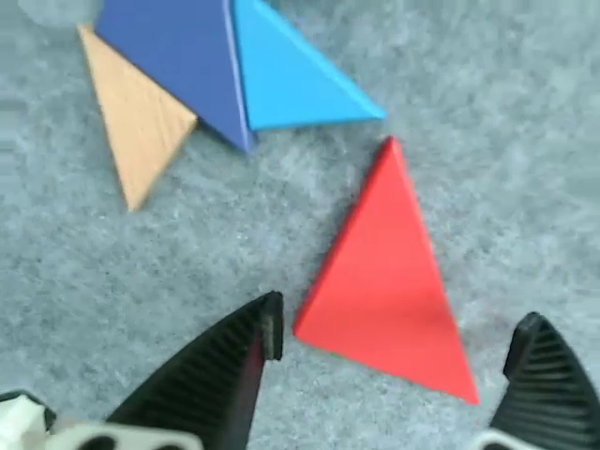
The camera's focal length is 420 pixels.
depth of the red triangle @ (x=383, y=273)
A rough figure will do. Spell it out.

Twelve centimetres.

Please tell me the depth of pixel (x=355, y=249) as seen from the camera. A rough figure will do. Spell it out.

Twelve centimetres.

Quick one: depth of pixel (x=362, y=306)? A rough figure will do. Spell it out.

Thirteen centimetres.

